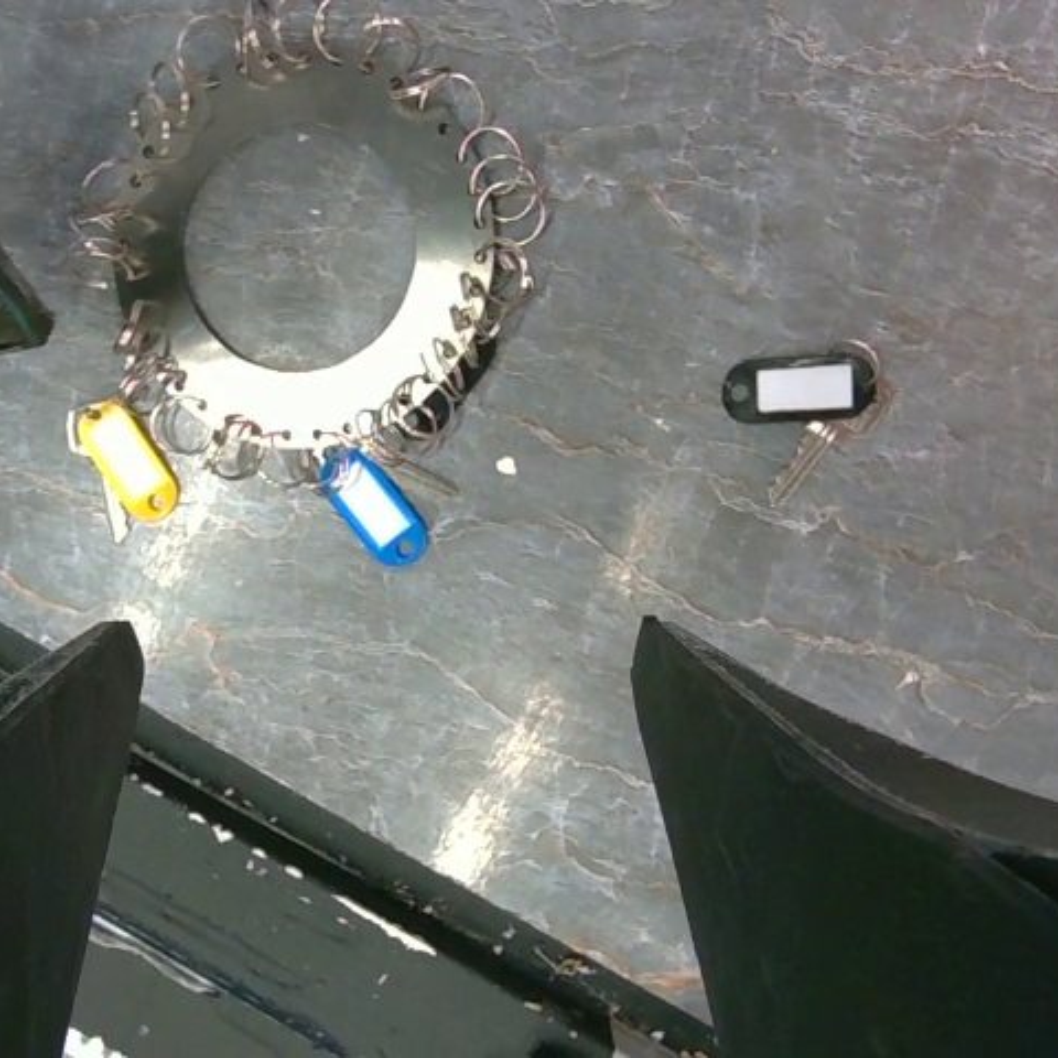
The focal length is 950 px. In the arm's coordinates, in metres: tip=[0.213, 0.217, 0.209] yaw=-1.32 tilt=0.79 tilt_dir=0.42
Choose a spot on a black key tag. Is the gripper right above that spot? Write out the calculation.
Black key tag: at (781, 386)
Spot straight below the gripper: (479, 521)
Error right in the image ≈ 0.101 m
Error up in the image ≈ 0.047 m
Image right, in the arm's axes = (cos(yaw), sin(yaw)) = (cos(-1.32), sin(-1.32)) = (0.248, -0.969)
Image up, in the arm's axes = (-sin(yaw), cos(yaw)) = (0.969, 0.248)
Move = error right × image right + error up × image up = 0.101 × (0.248, -0.969) + 0.047 × (0.969, 0.248) = (0.071, -0.086) m
New position = tip + move = (0.213, 0.217) + (0.071, -0.086) = (0.284, 0.131) m
Length of the move = √(0.071² + (-0.086)²) = 0.112 m
Lined up (within 0.02 m)? 0.112 ≥ 0.02, so no
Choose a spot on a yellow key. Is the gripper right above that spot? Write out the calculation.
Yellow key: at (106, 430)
Spot straight below the gripper: (479, 521)
Error right in the image ≈ -0.139 m
Error up in the image ≈ 0.034 m
Image right, in the arm's axes = (cos(yaw), sin(yaw)) = (cos(-1.32), sin(-1.32)) = (0.248, -0.969)
Image up, in the arm's axes = (-sin(yaw), cos(yaw)) = (0.969, 0.248)
Move = error right × image right + error up × image up = -0.139 × (0.248, -0.969) + 0.034 × (0.969, 0.248) = (-0.002, 0.143) m
New position = tip + move = (0.213, 0.217) + (-0.002, 0.143) = (0.211, 0.360) m
Length of the move = √((-0.002)² + 0.143²) = 0.143 m
Lined up (within 0.02 m)? 0.143 ≥ 0.02, so no
